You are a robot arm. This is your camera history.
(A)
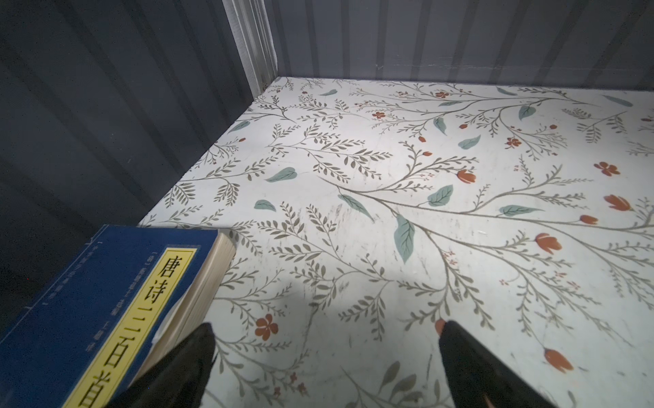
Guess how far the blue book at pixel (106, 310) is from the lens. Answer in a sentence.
Looking through the camera, the blue book at pixel (106, 310) is about 148 millimetres away.
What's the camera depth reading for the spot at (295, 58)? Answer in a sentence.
From the lens, the spot at (295, 58) is about 412 millimetres away.
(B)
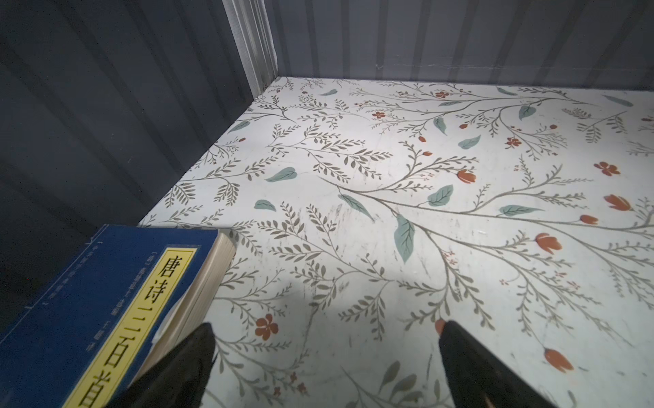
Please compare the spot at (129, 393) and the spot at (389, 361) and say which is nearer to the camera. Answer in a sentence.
From the camera's viewpoint, the closer of the spot at (129, 393) and the spot at (389, 361) is the spot at (129, 393).
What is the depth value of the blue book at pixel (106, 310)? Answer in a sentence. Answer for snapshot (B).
The distance from the camera to the blue book at pixel (106, 310) comes out to 148 millimetres.
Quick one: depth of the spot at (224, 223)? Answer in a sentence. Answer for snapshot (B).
Seen from the camera, the spot at (224, 223) lies at a depth of 204 millimetres.
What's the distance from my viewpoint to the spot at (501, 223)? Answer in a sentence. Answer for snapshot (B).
From the lens, the spot at (501, 223) is about 175 millimetres away.
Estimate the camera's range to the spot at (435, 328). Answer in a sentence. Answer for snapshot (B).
From the lens, the spot at (435, 328) is about 137 millimetres away.
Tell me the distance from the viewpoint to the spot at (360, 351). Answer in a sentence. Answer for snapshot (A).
Looking through the camera, the spot at (360, 351) is about 133 millimetres away.
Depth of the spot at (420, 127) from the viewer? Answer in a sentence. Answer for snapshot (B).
From the lens, the spot at (420, 127) is about 264 millimetres away.
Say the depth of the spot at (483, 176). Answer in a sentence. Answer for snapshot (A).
Along the camera's viewing axis, the spot at (483, 176) is 208 millimetres out.
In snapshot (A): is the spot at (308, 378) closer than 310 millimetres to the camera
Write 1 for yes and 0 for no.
1
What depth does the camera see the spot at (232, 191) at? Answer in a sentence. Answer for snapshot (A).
The spot at (232, 191) has a depth from the camera of 228 millimetres.
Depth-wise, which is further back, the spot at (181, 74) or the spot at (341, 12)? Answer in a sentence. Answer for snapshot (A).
When the spot at (181, 74) and the spot at (341, 12) are compared by camera distance, the farther is the spot at (341, 12).
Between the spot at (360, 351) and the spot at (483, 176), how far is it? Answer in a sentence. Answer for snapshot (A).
The real-world distance between the spot at (483, 176) and the spot at (360, 351) is approximately 178 millimetres.
